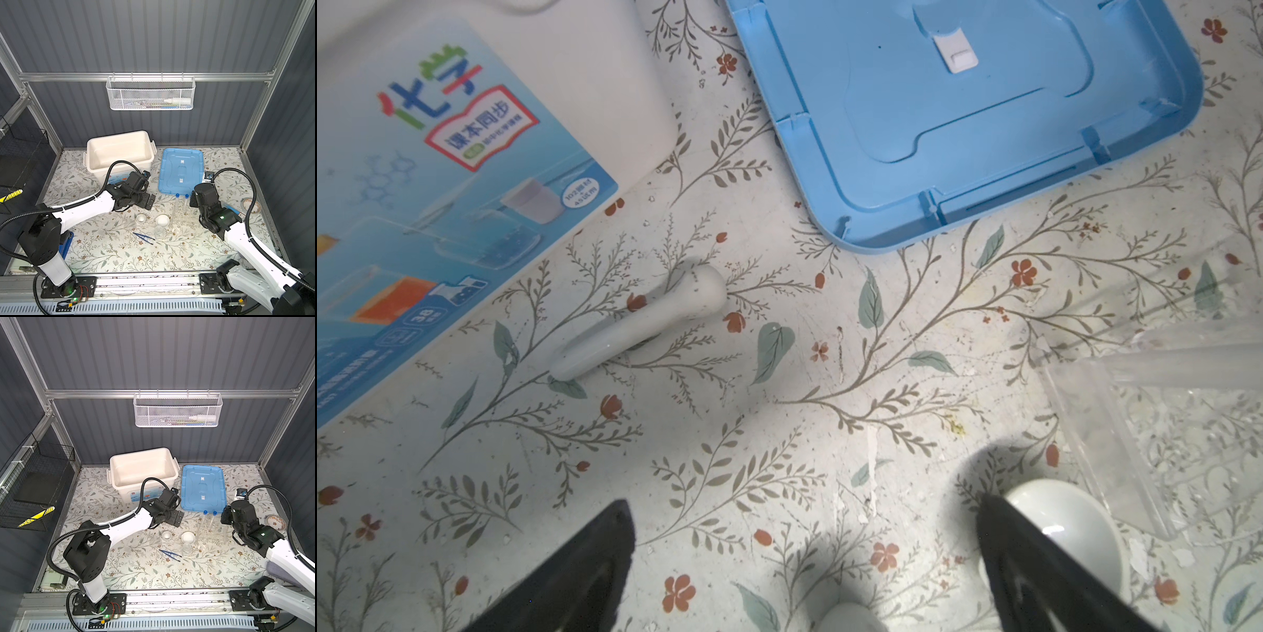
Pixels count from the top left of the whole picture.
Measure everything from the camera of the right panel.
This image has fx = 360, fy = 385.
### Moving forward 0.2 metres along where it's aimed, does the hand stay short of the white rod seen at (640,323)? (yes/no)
No.

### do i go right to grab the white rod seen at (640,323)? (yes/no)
No.

